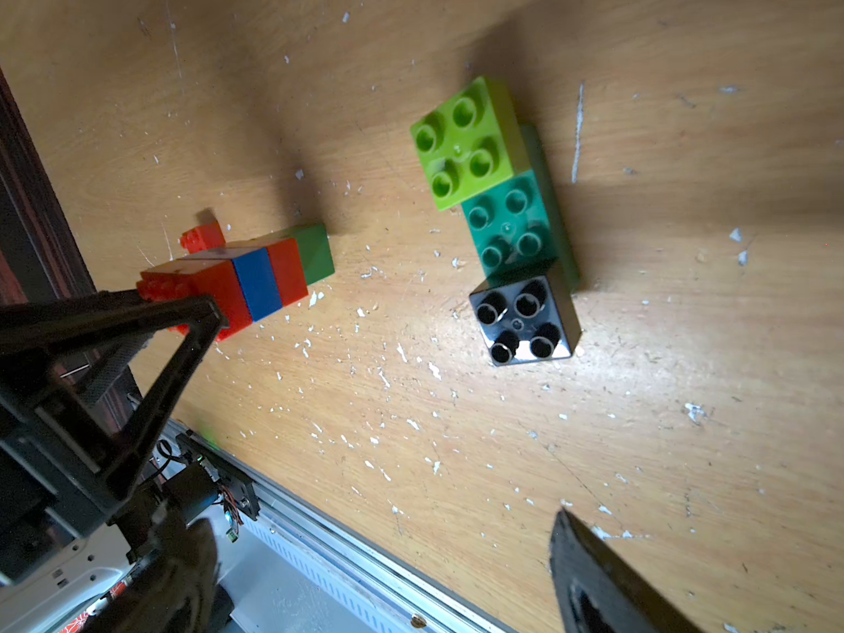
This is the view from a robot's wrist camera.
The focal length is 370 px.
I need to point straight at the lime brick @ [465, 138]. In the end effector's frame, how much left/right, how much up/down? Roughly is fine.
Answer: 0.03 metres to the right and 0.08 metres up.
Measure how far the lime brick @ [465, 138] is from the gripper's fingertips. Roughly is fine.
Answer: 0.12 metres.
